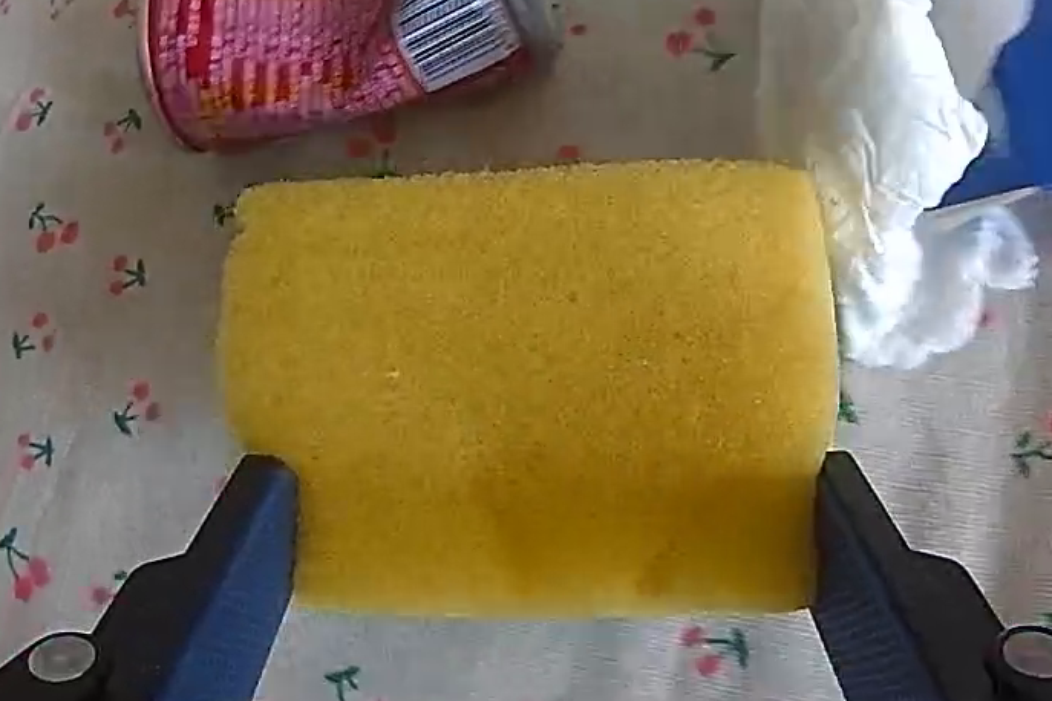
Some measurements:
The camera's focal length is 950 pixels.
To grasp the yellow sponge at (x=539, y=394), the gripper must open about 8 cm.
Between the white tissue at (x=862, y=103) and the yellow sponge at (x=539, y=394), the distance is 7 cm.
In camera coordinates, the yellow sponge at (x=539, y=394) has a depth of 11 cm.
